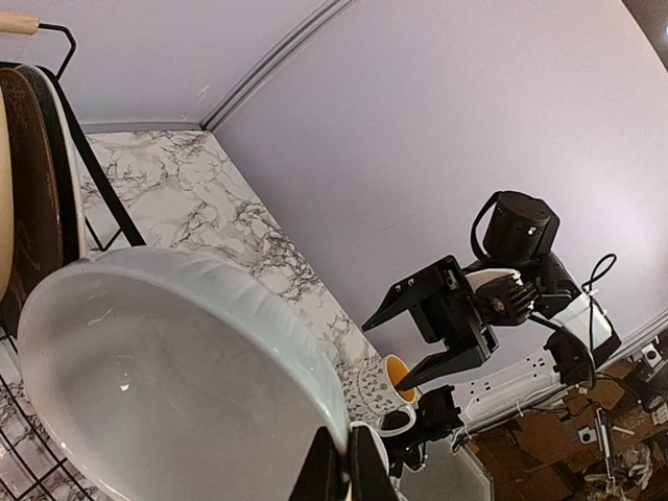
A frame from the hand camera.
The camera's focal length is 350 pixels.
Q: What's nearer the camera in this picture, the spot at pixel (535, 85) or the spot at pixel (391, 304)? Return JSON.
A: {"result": "spot at pixel (391, 304)"}
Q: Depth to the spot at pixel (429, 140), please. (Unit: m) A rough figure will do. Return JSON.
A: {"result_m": 0.67}
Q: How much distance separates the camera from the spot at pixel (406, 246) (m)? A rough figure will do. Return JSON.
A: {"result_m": 0.74}
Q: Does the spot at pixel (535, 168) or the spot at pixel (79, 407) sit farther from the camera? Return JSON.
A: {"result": "spot at pixel (535, 168)"}
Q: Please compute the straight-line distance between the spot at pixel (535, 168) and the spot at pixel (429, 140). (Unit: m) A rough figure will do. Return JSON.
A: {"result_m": 0.23}
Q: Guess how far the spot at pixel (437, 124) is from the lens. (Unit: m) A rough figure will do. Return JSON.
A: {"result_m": 0.65}
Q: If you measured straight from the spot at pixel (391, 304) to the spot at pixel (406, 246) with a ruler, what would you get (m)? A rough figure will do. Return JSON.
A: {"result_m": 0.46}
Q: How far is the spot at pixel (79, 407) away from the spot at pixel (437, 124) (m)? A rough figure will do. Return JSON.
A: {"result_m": 0.71}
